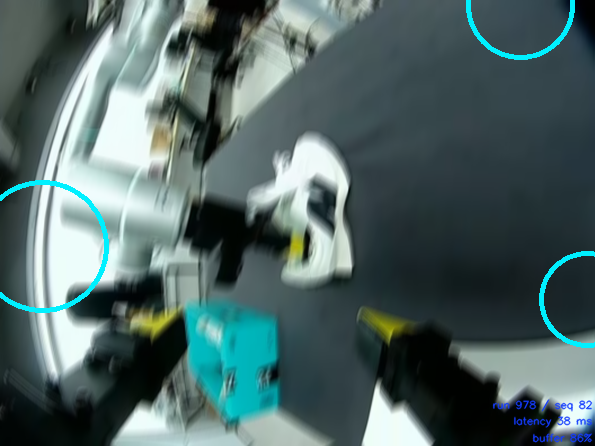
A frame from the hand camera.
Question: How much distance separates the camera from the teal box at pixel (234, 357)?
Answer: approximately 492 mm

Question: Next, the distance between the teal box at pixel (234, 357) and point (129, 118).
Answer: approximately 3920 mm

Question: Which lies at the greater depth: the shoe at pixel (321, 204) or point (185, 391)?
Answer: point (185, 391)

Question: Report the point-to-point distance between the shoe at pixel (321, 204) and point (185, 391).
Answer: approximately 3916 mm

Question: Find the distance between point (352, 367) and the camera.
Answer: approximately 385 mm

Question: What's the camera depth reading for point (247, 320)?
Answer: approximately 574 mm

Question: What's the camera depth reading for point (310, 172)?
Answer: approximately 431 mm

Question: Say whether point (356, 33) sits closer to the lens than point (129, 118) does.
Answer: yes

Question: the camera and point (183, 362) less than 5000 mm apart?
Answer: yes

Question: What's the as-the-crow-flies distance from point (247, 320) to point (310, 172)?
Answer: approximately 404 mm

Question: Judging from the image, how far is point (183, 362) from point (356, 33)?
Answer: approximately 3936 mm

